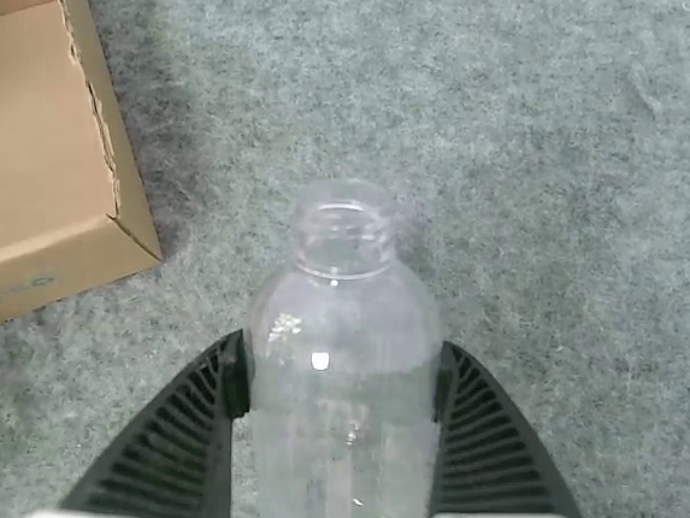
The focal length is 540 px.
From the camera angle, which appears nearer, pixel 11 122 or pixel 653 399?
pixel 653 399

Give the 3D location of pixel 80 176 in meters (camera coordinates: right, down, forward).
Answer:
(-0.122, -0.038, 0.252)

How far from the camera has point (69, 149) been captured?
25.7 centimetres

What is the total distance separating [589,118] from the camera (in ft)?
0.844

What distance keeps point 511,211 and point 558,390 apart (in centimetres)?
7.9

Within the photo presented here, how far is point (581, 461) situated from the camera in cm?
21.0

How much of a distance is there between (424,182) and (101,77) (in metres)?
0.148

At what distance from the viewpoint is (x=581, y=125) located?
0.840ft

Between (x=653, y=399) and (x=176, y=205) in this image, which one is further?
(x=176, y=205)

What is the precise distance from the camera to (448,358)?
0.127m

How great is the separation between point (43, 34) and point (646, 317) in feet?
1.032

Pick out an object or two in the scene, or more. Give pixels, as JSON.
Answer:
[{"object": "clear bottle", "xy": [341, 305]}]

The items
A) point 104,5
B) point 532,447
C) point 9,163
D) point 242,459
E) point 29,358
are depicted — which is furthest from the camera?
point 104,5

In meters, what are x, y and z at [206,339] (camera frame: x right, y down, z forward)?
(-0.058, 0.034, 0.228)

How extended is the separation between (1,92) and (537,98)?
0.853 ft

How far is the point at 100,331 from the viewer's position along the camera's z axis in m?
0.229

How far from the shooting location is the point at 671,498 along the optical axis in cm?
20.5

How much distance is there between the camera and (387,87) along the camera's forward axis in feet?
0.869
